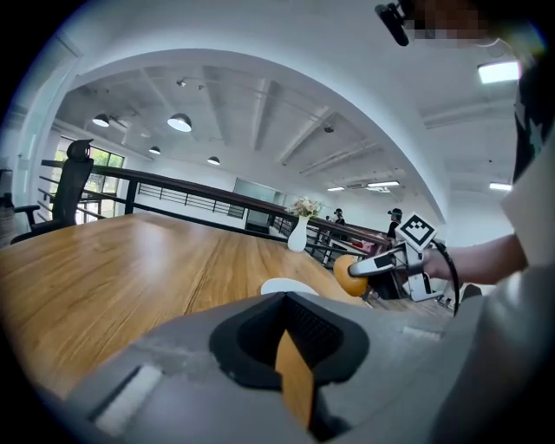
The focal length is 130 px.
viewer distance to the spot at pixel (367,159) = 330.9 centimeters.
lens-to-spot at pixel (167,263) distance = 27.2 centimeters.
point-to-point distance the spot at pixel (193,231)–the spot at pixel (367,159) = 458.6 centimeters.
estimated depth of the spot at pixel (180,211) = 460.3 centimeters.
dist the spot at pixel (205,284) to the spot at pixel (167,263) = 12.9 centimeters.
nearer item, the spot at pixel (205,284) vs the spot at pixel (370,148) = The spot at pixel (205,284).
